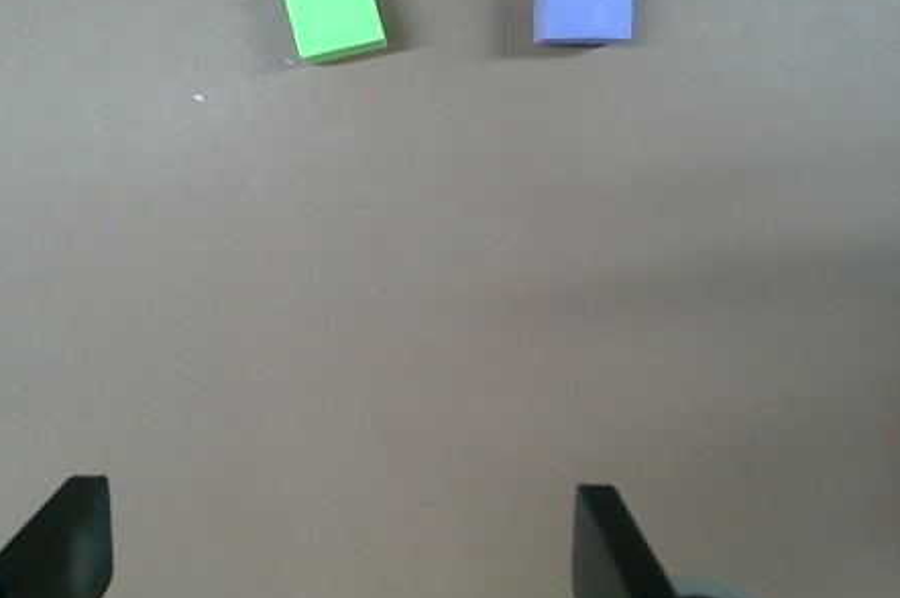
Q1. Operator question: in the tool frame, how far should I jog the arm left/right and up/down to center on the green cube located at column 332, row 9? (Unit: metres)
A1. Left by 0.032 m / up by 0.178 m

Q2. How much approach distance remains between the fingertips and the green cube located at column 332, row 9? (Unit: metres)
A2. About 0.397 m

